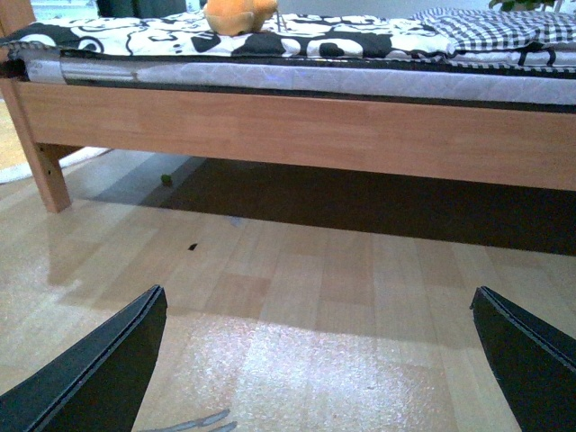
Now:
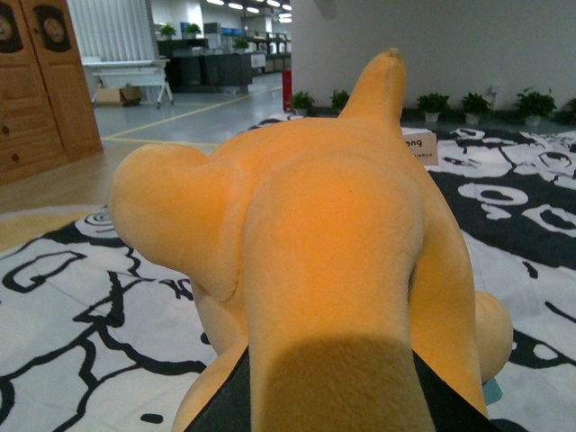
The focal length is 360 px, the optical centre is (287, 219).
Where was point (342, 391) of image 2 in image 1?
out of view
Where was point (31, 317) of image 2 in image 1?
out of view
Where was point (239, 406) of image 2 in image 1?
on the gripper
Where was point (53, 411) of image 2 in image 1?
out of view
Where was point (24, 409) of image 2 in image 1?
out of view
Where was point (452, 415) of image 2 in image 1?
on the gripper
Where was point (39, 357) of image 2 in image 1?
out of view
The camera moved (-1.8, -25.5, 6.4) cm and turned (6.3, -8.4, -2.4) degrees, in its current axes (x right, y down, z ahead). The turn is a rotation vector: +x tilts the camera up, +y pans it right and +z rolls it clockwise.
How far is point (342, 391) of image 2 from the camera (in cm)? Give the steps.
In image 1: out of view, so can't triangulate
Depth by eye ≈ 6.0 cm
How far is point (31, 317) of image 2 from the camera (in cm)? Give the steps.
In image 1: out of view, so can't triangulate
Depth by eye ≈ 39.2 cm
